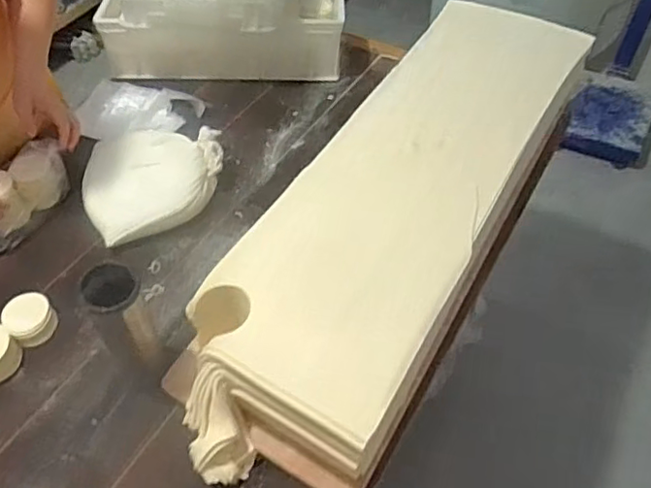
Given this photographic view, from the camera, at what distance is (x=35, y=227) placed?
1.016 m

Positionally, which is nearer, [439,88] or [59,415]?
[59,415]

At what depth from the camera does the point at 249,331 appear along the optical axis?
0.745 m

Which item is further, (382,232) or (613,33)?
(613,33)

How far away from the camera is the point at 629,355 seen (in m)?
1.751

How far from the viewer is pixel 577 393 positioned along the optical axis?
181.2 centimetres

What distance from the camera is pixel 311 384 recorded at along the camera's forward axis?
0.706 m

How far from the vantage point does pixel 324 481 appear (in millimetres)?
760

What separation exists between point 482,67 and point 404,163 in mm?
278

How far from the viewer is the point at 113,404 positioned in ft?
2.675

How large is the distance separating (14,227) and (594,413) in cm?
155.8

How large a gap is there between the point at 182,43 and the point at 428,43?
51.6 cm

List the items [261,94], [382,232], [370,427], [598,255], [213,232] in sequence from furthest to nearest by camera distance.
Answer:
[598,255] → [261,94] → [213,232] → [382,232] → [370,427]

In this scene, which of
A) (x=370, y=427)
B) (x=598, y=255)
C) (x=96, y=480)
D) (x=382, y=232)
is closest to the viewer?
(x=370, y=427)

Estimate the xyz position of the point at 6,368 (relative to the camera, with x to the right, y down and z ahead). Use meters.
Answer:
(-0.460, 0.180, 0.827)

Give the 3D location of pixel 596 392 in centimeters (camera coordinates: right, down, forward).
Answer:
(73.0, 40.4, 178.8)

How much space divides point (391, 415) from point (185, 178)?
522 mm

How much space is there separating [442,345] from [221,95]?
691 millimetres

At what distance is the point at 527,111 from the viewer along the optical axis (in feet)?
3.333

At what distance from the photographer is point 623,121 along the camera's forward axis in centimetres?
243.5

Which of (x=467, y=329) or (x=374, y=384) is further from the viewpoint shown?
(x=467, y=329)

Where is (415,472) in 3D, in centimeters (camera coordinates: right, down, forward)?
(25.0, 65.4, 180.9)

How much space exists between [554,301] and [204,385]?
141.7 cm
